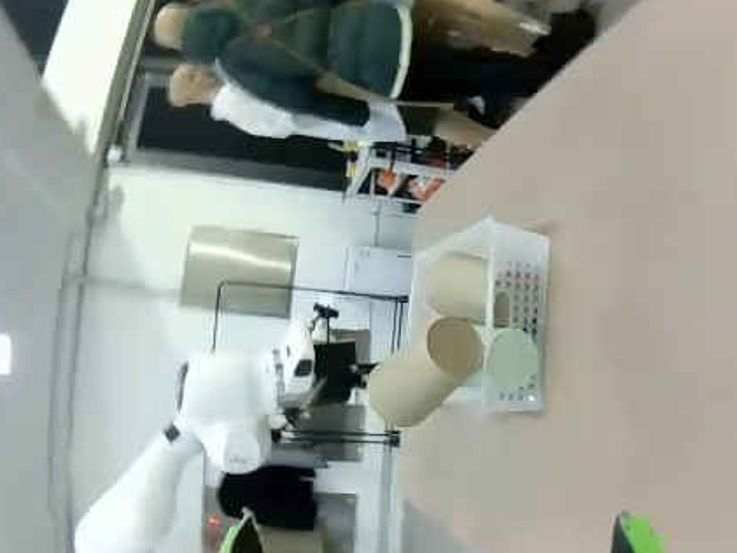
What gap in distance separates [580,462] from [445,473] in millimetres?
429

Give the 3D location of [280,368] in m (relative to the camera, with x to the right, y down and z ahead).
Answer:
(-0.112, 0.115, 0.797)

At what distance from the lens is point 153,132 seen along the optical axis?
4518mm

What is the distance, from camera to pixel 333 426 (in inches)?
173.05

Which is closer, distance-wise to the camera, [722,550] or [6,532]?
[722,550]

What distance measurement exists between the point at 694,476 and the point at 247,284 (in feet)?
13.725

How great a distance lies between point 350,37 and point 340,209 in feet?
8.552

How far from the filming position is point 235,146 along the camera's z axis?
4.601m

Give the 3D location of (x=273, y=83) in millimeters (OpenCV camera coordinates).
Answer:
(-325, -656, 2078)

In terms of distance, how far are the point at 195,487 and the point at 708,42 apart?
4.266 meters

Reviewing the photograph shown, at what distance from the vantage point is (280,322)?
14.553 ft

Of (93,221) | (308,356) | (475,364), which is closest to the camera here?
(475,364)

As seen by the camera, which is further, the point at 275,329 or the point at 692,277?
the point at 275,329

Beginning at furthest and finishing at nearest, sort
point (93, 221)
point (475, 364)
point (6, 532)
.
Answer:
point (93, 221) > point (6, 532) > point (475, 364)

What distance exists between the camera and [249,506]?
4.006 metres

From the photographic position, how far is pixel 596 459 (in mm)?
526

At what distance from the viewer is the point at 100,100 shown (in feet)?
13.384

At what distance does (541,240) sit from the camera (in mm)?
670

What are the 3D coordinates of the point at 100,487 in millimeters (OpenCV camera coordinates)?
(-1909, 1426, 4027)

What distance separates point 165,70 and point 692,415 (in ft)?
15.969

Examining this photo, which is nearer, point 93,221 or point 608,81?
point 608,81

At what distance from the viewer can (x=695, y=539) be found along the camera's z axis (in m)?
0.374

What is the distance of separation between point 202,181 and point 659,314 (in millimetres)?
4351
